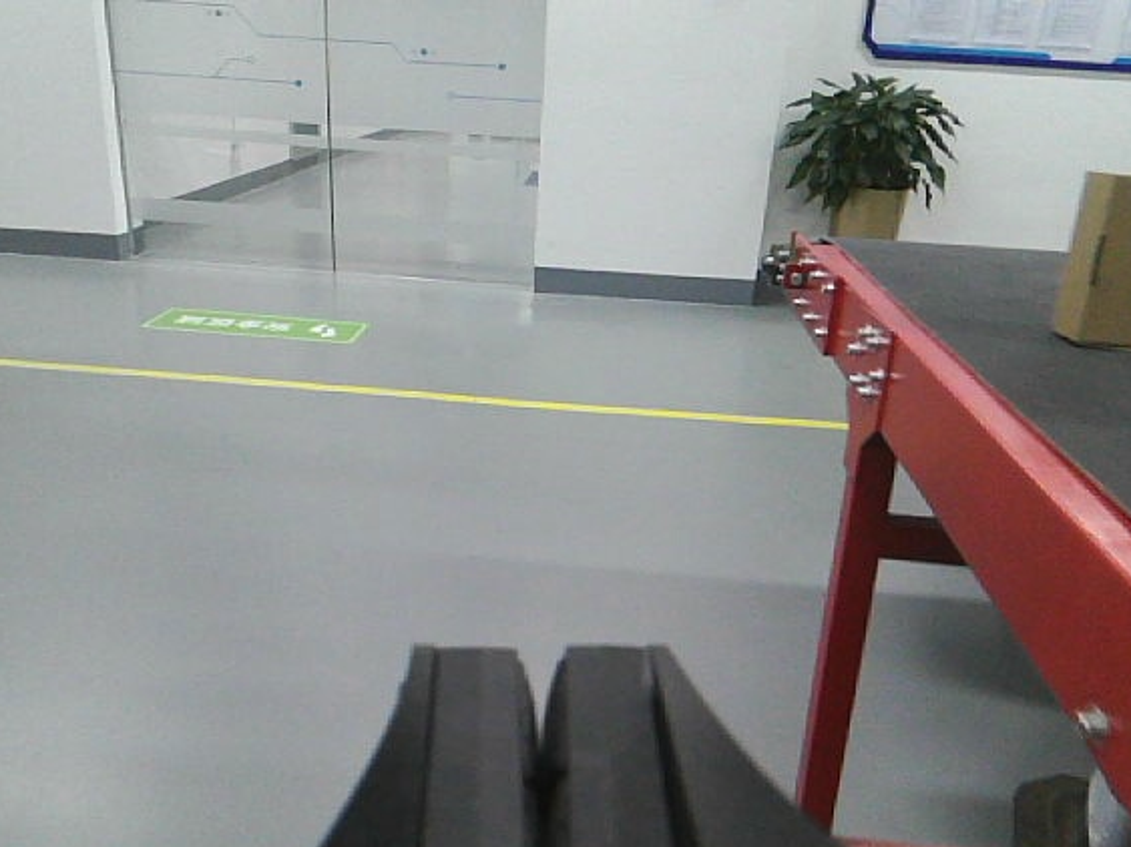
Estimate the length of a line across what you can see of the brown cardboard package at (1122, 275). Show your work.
Physical size ≈ 14.5 cm
Edges: (1117, 343), (1130, 177)
Size in pixels = √((1130 - 1117)² + (343 - 177)²) = 167 px
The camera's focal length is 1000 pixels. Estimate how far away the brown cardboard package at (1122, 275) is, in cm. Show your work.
Distance = focal length · physical size / size in pixels = 1000 · 14.5 / 167 = 86.8 cm
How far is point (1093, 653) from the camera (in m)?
0.541
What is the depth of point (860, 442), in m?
1.045
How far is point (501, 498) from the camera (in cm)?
249.7
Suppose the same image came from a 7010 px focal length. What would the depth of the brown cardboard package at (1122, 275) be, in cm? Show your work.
Distance = focal length · physical size / size in pixels = 7010 · 14.5 / 167 = 608.7 cm
